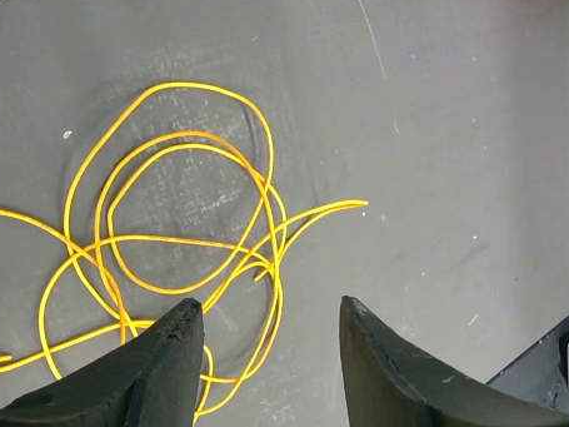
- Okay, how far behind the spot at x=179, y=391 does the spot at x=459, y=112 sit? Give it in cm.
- Close to 21.7 cm.
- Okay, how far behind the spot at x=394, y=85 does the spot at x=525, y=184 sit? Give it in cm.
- Close to 9.0 cm.
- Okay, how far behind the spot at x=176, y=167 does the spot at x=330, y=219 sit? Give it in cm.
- Close to 5.6 cm.
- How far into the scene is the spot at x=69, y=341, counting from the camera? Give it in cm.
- Close to 20.7 cm.
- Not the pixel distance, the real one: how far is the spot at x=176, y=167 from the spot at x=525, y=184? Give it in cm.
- Roughly 28.0 cm in a straight line.
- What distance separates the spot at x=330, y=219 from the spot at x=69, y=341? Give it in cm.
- Around 15.0 cm, point to point.
